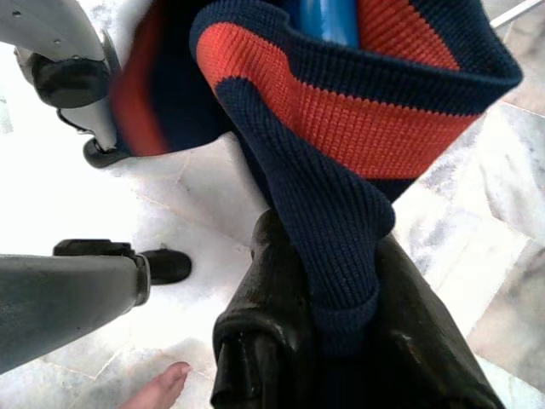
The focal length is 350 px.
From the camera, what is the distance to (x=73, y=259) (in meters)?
0.277

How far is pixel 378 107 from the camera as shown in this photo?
0.189 feet

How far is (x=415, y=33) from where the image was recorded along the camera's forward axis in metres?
0.059

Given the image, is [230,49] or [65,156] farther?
[65,156]

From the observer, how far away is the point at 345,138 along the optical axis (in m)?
0.060

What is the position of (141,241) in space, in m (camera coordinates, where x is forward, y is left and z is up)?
(0.719, 0.273, -0.087)

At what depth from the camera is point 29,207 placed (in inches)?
27.61

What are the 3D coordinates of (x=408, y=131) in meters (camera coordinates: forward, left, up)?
(0.060, -0.024, 0.012)

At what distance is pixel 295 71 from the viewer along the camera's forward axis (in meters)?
0.058

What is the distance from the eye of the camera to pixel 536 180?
85.7 cm

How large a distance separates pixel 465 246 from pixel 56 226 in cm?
91.1

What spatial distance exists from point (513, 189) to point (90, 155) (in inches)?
38.38

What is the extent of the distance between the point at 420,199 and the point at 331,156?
826 millimetres

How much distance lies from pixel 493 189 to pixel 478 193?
0.044 metres

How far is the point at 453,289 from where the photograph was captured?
79.2 centimetres

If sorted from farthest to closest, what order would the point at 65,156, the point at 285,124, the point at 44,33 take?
the point at 65,156, the point at 44,33, the point at 285,124

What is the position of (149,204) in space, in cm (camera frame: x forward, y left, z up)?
(73.0, 26.1, -0.9)

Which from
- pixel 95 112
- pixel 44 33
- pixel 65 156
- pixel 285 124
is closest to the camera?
pixel 285 124

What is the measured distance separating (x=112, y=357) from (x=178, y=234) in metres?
0.270

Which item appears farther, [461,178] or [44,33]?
[461,178]

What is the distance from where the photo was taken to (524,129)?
87.6 centimetres

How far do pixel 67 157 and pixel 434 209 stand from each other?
0.833 meters

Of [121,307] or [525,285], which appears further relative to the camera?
[525,285]
